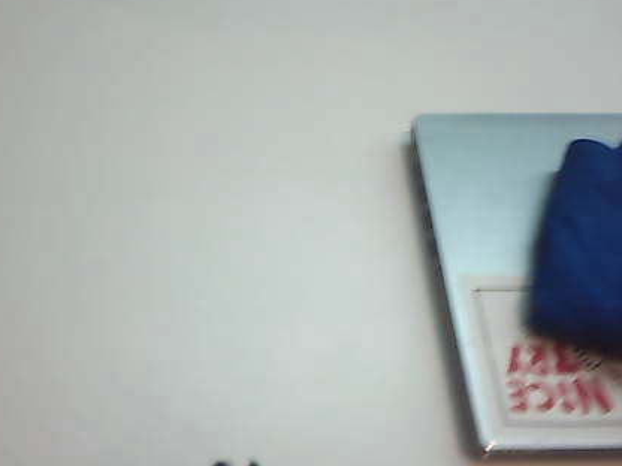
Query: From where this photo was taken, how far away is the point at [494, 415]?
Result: 33 cm
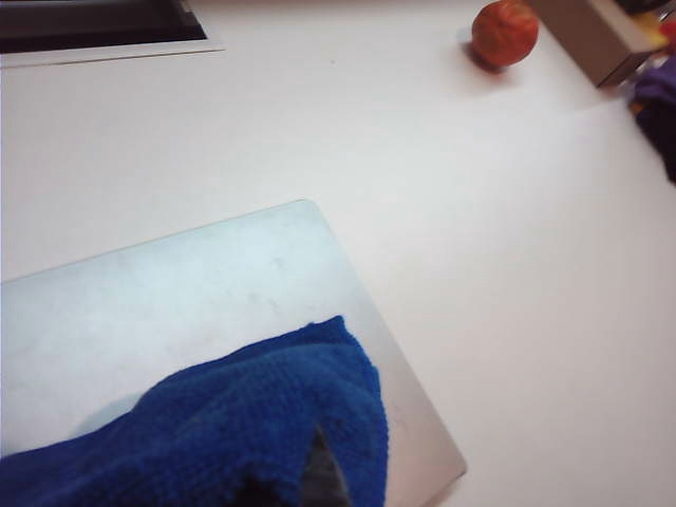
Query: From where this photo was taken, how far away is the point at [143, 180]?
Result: 36 cm
